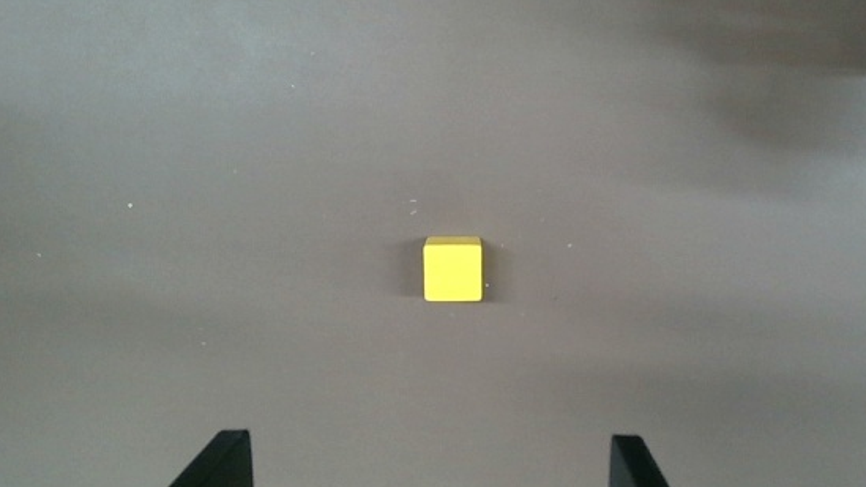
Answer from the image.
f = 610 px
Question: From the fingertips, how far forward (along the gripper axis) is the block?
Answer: Only counting the approach direction, the block is forward of the fingertip plane by 36.0 cm.

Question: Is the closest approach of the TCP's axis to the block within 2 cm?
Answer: Yep.

